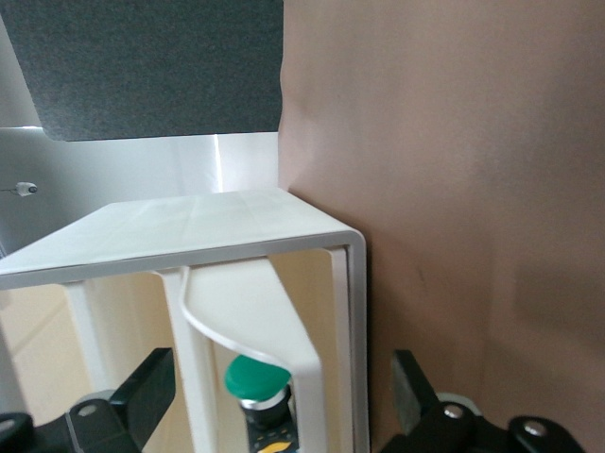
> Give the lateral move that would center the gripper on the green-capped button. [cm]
2.0 to the left
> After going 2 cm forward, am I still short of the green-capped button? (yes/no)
Yes
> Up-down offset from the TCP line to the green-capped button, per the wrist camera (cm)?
2.5 down
